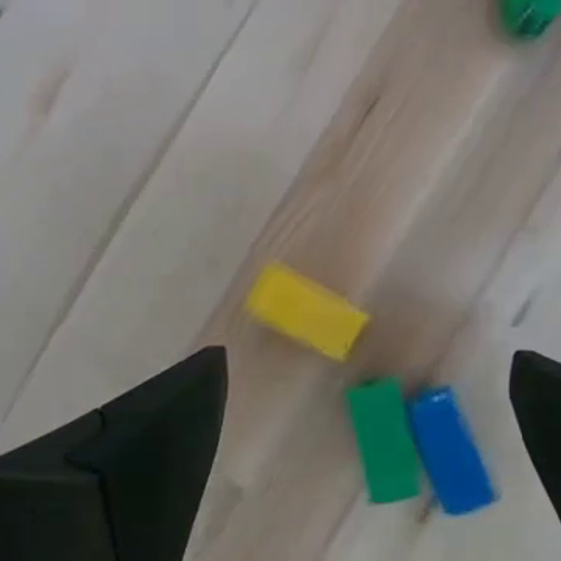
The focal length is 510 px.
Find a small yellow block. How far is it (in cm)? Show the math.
Pixel: (289, 303)
Endpoints: (256, 284), (354, 338)
Size in pixels = sqrt((354 - 256)^2 + (338 - 284)^2) = 112 px
Physical size: about 3.6 cm
Distance = focal length * physical size / size in pixels = 510 * 3.6 / 112 = 16.4 cm
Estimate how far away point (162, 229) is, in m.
0.18
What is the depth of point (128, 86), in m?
0.18
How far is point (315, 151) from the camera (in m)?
0.18
